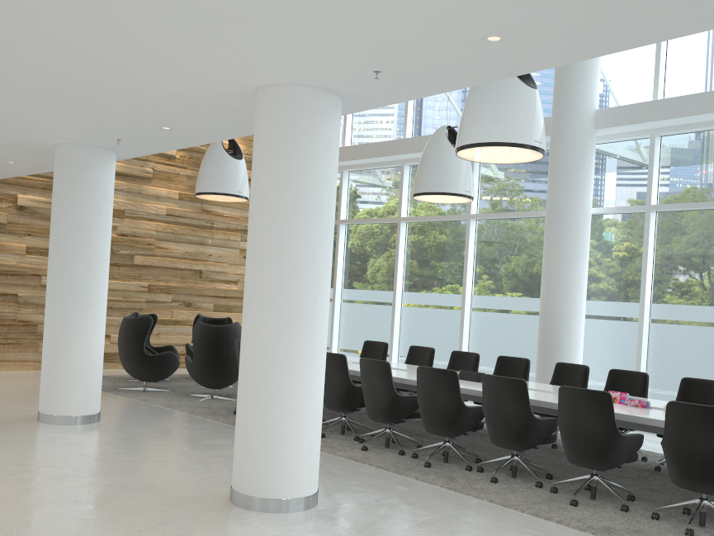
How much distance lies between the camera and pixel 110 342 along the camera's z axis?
13.6 meters

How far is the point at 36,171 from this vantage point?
1031 cm

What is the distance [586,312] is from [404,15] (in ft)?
27.2

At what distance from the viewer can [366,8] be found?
3.91m

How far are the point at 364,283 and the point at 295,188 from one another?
30.7ft

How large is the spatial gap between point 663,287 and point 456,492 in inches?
229

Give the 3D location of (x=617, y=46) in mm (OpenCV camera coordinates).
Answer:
(1481, -1254, 4237)

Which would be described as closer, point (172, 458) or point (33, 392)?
point (172, 458)

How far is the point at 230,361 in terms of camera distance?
10370 mm

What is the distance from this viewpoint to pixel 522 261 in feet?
40.0

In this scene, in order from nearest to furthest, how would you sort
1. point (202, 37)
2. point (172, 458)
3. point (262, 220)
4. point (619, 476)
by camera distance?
point (202, 37) → point (262, 220) → point (172, 458) → point (619, 476)

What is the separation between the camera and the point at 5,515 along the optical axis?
4748mm

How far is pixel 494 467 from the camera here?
7.17 meters

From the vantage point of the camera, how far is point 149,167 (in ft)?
46.4

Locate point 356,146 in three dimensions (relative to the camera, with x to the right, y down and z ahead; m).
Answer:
(-0.02, -2.34, 14.30)

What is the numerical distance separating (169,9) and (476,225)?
30.8 ft

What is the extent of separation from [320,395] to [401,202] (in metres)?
8.81

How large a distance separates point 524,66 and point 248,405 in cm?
300

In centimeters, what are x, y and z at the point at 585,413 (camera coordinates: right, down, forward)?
(186, 119, 594)

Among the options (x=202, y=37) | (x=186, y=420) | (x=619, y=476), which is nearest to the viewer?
(x=202, y=37)

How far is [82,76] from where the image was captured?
5482 millimetres

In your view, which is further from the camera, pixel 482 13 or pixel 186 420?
pixel 186 420

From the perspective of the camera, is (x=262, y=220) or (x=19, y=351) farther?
(x=19, y=351)
